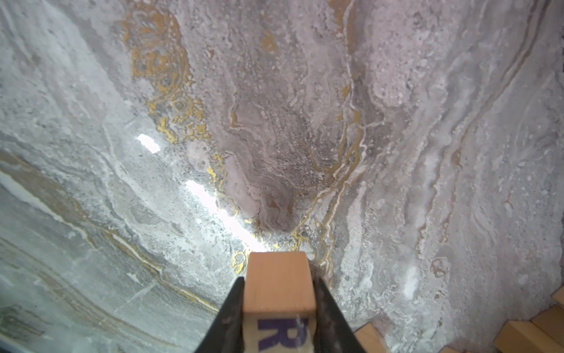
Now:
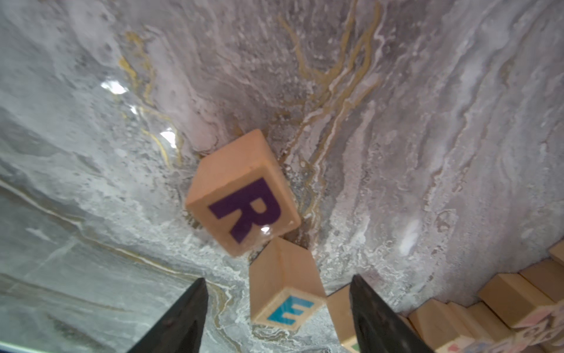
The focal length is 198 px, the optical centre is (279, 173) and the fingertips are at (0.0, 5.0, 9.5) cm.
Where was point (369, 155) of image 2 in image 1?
[366, 217]
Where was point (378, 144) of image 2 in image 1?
[372, 209]
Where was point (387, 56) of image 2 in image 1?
[369, 155]
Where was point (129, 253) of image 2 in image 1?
[189, 294]
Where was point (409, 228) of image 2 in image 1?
[409, 274]
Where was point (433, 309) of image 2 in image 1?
out of view
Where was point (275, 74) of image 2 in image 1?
[298, 170]
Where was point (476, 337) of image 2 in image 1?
out of view
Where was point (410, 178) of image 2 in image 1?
[401, 233]
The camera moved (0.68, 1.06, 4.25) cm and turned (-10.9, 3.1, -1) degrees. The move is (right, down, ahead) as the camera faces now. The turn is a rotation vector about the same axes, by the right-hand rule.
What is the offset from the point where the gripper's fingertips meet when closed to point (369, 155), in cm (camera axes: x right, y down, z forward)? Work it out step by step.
Match in image 1: (366, 217)
Lens distortion: small, but non-square pixels can throw off triangulation
Estimated depth ≈ 10.0 cm
Right of the camera = (x - centre x) · depth / focal length = (369 - 279) · 10.0 / 198 = 4.5 cm
Down from the camera = (y - centre y) · depth / focal length = (155 - 173) · 10.0 / 198 = -0.9 cm
From the fingertips = (right, down, depth) - fingertips = (4.5, -0.9, 10.0) - (0.0, 5.0, 9.5) = (4.5, -5.9, 0.5) cm
Would the fingertips close on that exact spot? no
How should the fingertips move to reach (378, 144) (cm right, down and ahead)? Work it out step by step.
Match in image 1: (372, 209)
Lens distortion: small, but non-square pixels can throw off triangulation
Estimated depth ≈ 9.8 cm
Right of the camera = (x - centre x) · depth / focal length = (378 - 279) · 9.8 / 198 = 4.9 cm
Down from the camera = (y - centre y) · depth / focal length = (144 - 173) · 9.8 / 198 = -1.4 cm
From the fingertips = (right, down, depth) - fingertips = (4.9, -1.4, 9.8) - (0.0, 5.0, 9.5) = (4.9, -6.4, 0.3) cm
Would the fingertips close on that exact spot? no
